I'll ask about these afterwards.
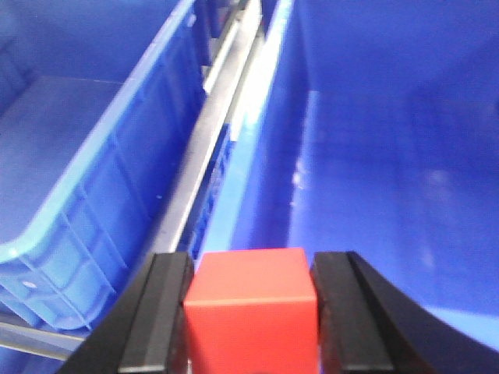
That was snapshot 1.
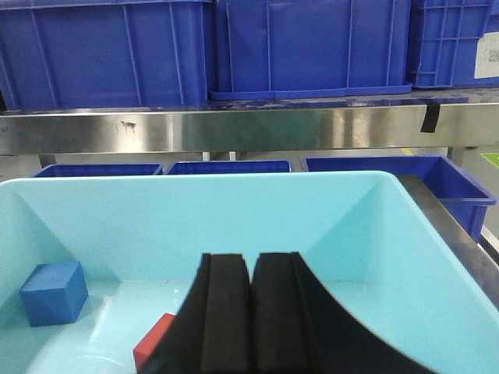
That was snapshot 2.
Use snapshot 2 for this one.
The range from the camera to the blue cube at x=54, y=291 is 0.291 m.
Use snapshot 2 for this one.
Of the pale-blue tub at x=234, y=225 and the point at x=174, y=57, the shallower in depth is the pale-blue tub at x=234, y=225.
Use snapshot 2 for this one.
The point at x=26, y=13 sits 0.560 m from the camera.
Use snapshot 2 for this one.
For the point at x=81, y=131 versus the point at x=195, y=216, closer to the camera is the point at x=195, y=216.
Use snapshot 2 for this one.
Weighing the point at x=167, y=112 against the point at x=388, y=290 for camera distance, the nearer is the point at x=388, y=290.
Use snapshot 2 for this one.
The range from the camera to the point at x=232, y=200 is 0.322 m.
